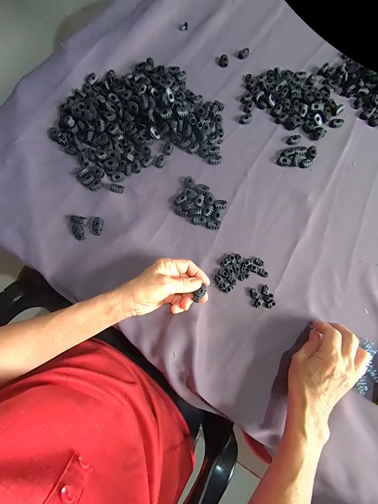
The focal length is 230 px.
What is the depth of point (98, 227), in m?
0.367
